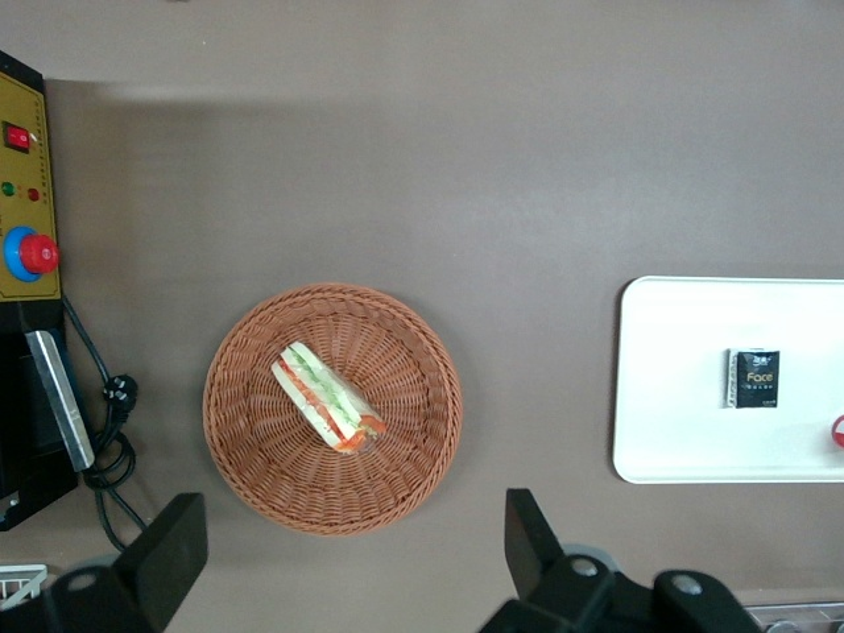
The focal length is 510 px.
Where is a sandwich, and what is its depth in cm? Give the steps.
Position in the image: (327, 397)
Opposite edges: (305, 418), (342, 381)
Size in pixels = √((342 - 305)² + (418 - 381)²) = 52 px
Physical size ≈ 5.5 cm
Distance from the camera = focal length × physical size / size in pixels = 510 × 5.5 / 52 = 53.9 cm
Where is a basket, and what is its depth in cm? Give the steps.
Position in the image: (397, 450)
Opposite edges: (202, 409), (462, 409)
Size in pixels = 462 - 202 = 260 px
Physical size ≈ 29.6 cm
Distance from the camera = focal length × physical size / size in pixels = 510 × 29.6 / 260 = 58.1 cm
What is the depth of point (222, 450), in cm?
58.9
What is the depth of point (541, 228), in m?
0.634
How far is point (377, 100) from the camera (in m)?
0.613
